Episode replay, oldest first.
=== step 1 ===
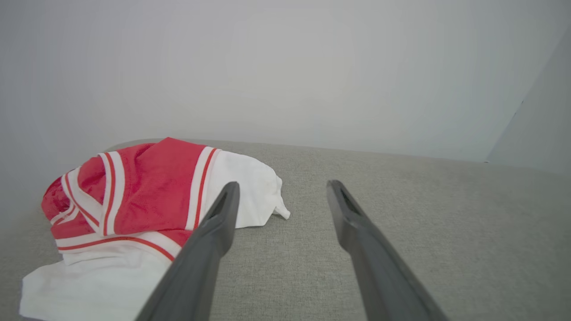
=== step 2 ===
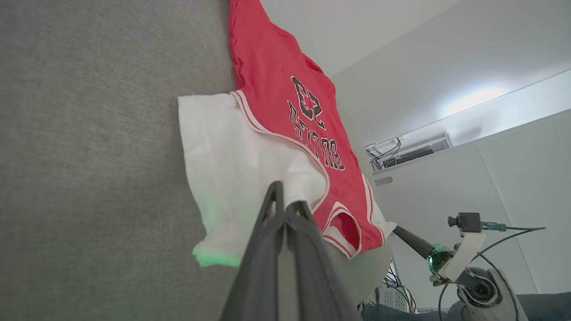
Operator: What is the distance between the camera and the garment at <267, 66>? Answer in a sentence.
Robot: The photo places the garment at <267, 66> at a depth of 28.4 cm.
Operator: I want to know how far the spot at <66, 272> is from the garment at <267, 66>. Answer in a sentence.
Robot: Going straight from the spot at <66, 272> to the garment at <267, 66> covers 26.5 cm.
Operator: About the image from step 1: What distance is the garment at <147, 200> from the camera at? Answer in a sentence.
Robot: In camera coordinates, the garment at <147, 200> has a depth of 21.1 cm.
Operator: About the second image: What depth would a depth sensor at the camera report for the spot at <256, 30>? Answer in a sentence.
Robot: The z-distance from the camera to the spot at <256, 30> is 29.2 cm.
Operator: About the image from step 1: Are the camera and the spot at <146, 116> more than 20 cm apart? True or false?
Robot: True
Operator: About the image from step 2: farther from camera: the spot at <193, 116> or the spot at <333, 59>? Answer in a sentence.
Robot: Given the spot at <193, 116> and the spot at <333, 59>, the farther one from the lens is the spot at <333, 59>.
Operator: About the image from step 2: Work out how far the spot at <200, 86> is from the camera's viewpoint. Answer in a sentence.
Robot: Relative to the camera, the spot at <200, 86> sits at a depth of 18.6 cm.
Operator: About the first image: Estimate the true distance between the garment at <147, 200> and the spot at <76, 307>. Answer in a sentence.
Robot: The 3D distance between the garment at <147, 200> and the spot at <76, 307> comes to 9.5 cm.
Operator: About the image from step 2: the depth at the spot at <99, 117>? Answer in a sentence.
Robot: The camera's distance to the spot at <99, 117> comes out to 12.2 cm.
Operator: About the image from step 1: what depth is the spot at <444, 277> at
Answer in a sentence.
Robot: Measured from the camera, the spot at <444, 277> is 22.0 cm away.
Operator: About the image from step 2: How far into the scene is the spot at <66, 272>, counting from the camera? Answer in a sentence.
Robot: The spot at <66, 272> sits 10.0 cm from the camera.
